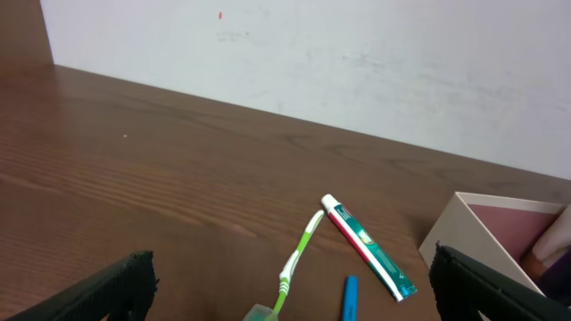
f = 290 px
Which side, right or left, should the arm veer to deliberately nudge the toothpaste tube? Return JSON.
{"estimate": "right"}
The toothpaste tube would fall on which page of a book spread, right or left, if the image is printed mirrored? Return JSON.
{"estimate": "left"}
